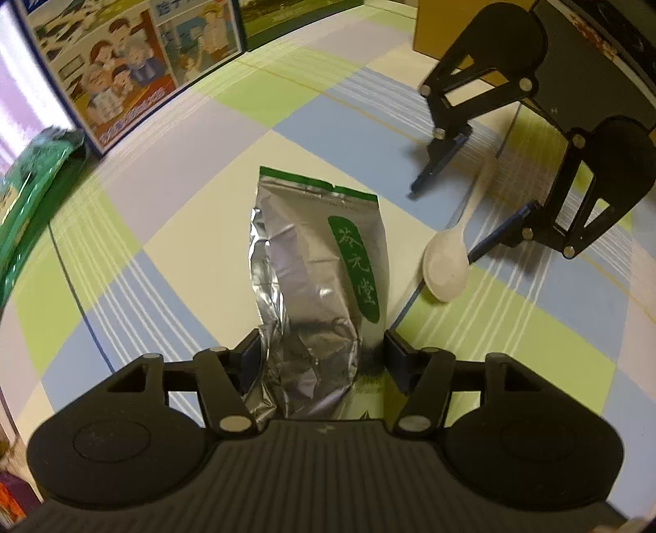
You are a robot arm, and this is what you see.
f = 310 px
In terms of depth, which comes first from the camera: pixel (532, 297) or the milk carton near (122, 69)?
Pixel (532, 297).
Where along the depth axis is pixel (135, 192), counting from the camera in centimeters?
21.9 cm.
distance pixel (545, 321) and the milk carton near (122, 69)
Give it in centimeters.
41.4 cm.
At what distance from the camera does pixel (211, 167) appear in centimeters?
22.5 cm.
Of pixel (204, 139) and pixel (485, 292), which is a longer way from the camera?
Pixel (204, 139).
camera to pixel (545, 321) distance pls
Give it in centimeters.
16.5 cm.
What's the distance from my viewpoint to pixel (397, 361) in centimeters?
11.7 cm.
